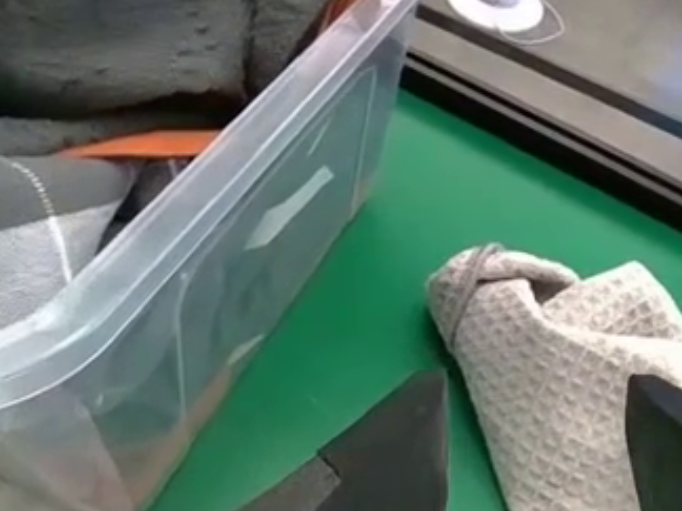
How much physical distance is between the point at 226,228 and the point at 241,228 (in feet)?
0.037

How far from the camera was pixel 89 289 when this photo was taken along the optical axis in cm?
14.6

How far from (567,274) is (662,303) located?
0.043 m

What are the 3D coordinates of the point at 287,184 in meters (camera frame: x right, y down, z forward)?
(-0.017, -0.024, 0.241)

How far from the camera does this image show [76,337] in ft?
0.463

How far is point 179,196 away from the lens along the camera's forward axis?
16.4cm

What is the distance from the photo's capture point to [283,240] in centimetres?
26.9

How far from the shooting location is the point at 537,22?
198.7 centimetres

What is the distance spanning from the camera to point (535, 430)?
0.817 feet

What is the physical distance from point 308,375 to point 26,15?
6.76 inches

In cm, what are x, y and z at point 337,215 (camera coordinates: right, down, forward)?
(0.0, -1.8, 32.5)

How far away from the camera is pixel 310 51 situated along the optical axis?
0.644 feet

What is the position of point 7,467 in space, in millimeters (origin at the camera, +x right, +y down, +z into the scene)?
(-102, 67, 233)

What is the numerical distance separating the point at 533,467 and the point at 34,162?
191mm

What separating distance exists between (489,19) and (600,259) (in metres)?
1.773

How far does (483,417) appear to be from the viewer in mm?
271

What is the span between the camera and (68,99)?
0.195 m

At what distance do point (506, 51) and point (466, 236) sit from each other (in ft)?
5.515

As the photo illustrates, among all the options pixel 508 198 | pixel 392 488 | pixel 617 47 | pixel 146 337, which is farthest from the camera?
pixel 617 47

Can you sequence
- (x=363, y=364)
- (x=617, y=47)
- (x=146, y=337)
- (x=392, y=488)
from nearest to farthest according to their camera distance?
(x=392, y=488), (x=146, y=337), (x=363, y=364), (x=617, y=47)

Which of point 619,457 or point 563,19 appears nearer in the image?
point 619,457

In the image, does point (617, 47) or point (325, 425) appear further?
point (617, 47)
